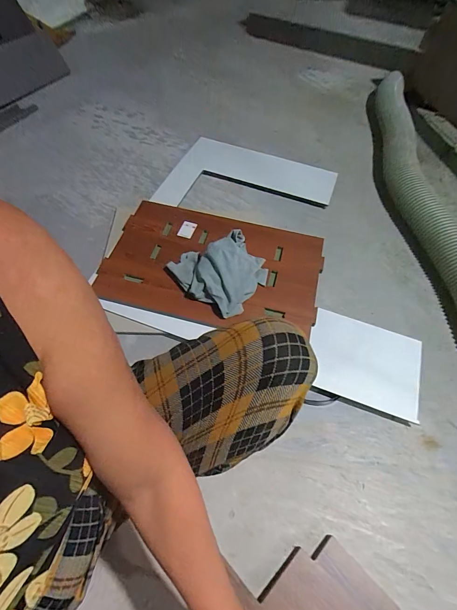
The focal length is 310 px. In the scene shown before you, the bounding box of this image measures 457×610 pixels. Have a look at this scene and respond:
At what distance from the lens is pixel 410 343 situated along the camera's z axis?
2.415ft

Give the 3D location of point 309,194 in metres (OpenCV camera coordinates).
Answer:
(0.270, -0.367, 1.042)

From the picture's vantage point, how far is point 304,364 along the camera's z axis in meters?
0.33

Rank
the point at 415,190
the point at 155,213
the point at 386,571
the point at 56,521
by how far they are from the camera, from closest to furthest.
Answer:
the point at 56,521 < the point at 386,571 < the point at 155,213 < the point at 415,190

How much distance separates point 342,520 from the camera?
1.959 ft

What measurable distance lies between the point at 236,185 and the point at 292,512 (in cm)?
86.5

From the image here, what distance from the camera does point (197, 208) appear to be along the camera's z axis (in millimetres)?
940

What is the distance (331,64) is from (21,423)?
4.848 feet

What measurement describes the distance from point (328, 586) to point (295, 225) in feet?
2.79

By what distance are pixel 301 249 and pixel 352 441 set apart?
480 millimetres

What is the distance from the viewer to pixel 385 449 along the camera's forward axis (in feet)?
2.14

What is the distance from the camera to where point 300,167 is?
40.81 inches

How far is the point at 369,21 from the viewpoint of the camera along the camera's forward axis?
3.961 feet

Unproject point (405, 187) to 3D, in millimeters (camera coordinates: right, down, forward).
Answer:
(554, -366, 984)

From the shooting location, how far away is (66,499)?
25.4 centimetres

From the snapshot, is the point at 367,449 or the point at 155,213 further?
the point at 155,213

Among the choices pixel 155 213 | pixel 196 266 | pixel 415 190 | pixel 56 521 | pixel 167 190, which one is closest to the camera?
pixel 56 521

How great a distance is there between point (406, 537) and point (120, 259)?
0.85 meters

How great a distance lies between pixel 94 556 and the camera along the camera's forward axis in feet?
1.08

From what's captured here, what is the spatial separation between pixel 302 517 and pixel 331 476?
3.81 inches

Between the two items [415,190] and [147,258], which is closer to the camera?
[147,258]

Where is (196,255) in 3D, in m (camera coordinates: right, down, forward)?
(-0.085, -0.130, 0.819)

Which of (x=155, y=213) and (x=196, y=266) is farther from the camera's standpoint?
(x=155, y=213)
